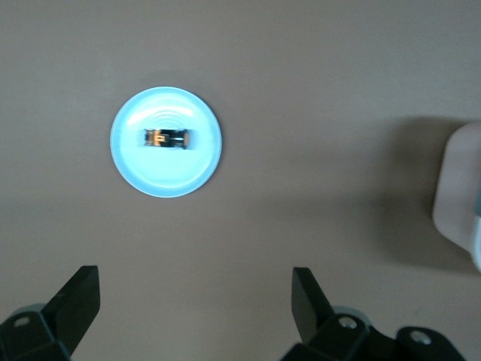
Measured from the fingertips, the light blue plate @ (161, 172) is 415 mm away.
